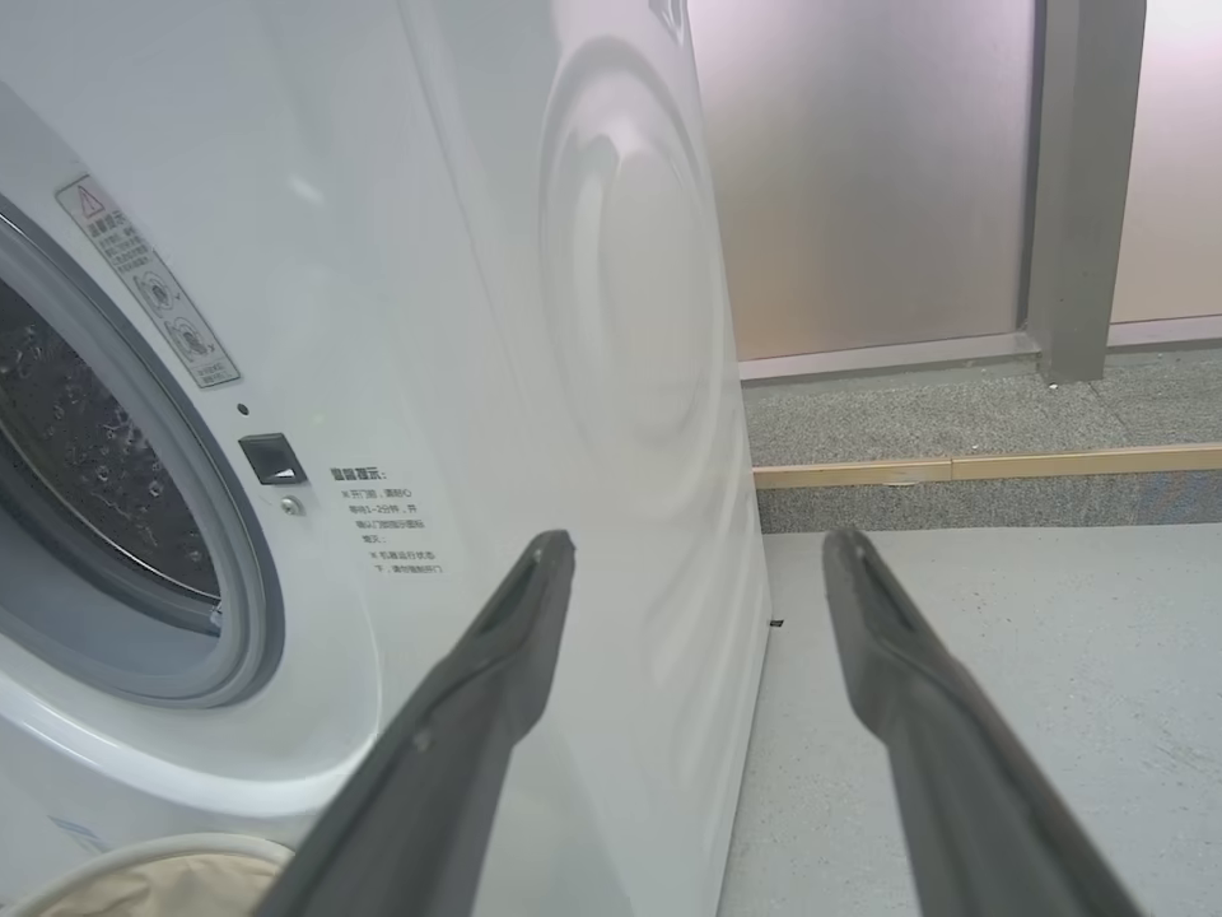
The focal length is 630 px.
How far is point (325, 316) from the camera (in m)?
0.197
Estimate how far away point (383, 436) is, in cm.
21.5
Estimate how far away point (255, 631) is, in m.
0.319
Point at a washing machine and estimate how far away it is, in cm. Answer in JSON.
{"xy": [309, 313], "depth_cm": 19.8}
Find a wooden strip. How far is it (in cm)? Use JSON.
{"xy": [960, 469], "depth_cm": 88.3}
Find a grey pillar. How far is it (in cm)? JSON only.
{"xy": [1085, 265], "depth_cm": 92.6}
